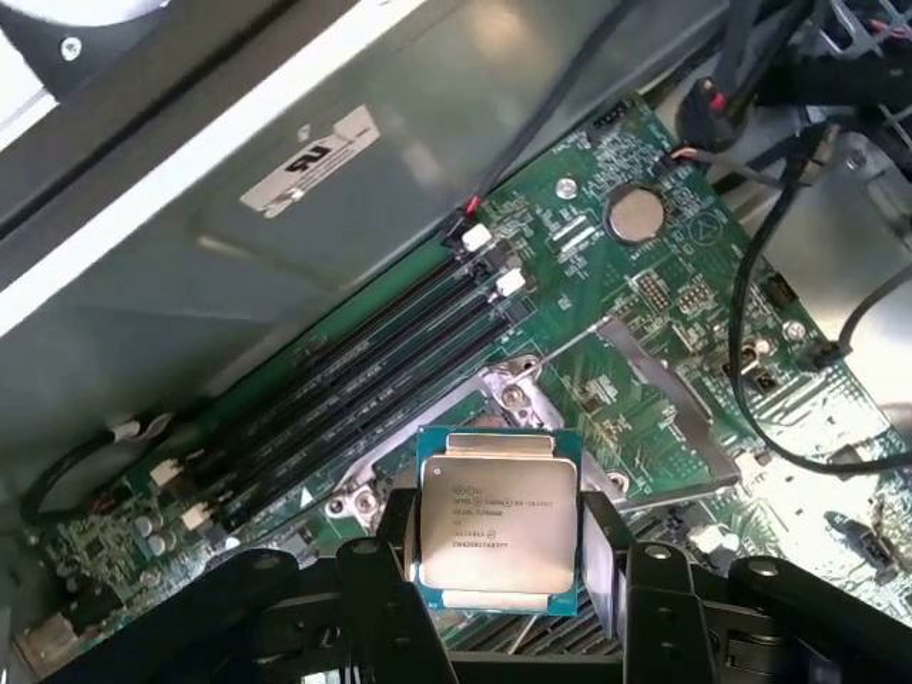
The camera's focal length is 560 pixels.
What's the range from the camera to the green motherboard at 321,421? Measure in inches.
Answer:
The camera is 8.7 inches from the green motherboard at 321,421.
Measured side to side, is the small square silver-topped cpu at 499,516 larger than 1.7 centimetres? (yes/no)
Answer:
yes
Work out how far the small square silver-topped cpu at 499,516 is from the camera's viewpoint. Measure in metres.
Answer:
That's 0.138 metres.
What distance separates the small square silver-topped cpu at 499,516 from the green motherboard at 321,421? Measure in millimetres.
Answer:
Roughly 106 millimetres in a straight line.
